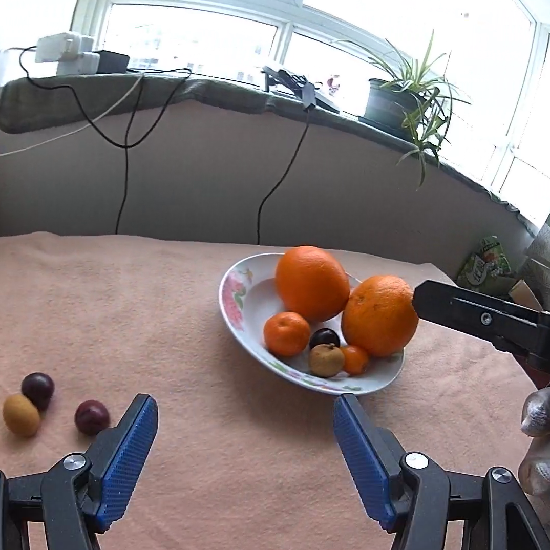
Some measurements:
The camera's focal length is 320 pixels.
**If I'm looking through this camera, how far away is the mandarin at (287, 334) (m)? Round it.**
0.24

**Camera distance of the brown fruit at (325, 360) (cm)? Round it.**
23

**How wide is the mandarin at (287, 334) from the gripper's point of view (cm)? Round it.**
4

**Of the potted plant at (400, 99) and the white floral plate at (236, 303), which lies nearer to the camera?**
white floral plate

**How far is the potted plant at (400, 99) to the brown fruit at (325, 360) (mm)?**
556

